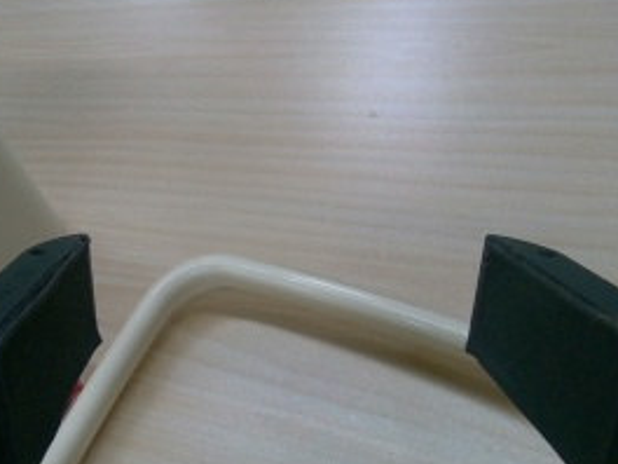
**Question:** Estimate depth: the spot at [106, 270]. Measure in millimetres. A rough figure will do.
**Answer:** Approximately 212 millimetres

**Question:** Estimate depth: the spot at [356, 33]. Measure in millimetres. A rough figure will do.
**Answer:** Approximately 288 millimetres

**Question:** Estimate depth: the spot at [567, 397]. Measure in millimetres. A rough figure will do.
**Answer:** Approximately 81 millimetres

